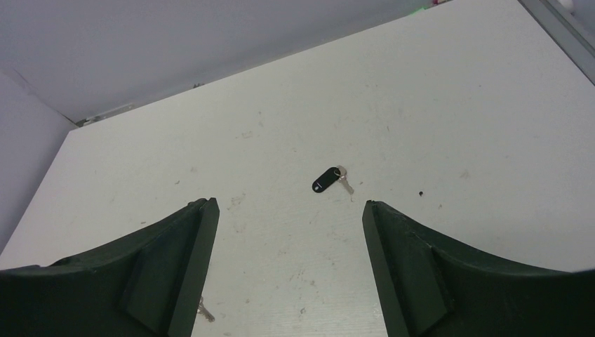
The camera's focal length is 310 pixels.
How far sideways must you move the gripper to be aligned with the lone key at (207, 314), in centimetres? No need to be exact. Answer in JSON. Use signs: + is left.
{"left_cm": 11}

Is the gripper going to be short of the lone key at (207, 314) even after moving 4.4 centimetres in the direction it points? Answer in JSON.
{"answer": false}

